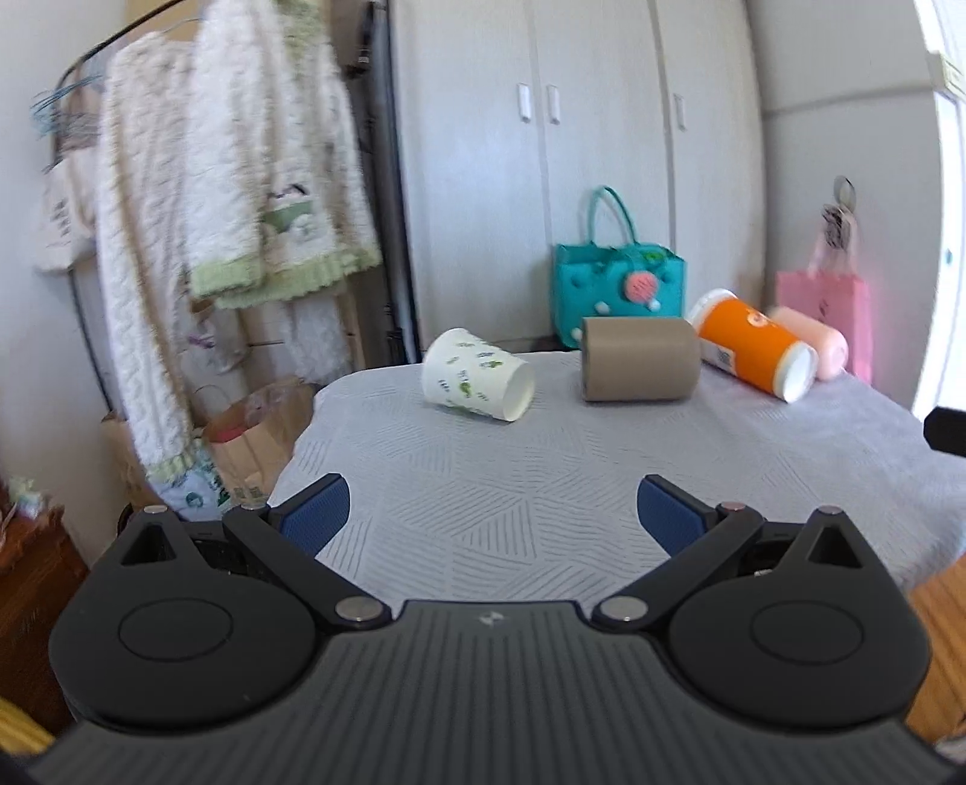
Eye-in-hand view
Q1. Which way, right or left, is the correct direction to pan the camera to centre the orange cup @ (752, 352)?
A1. Right

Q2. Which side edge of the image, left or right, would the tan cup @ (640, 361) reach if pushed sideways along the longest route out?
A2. Left

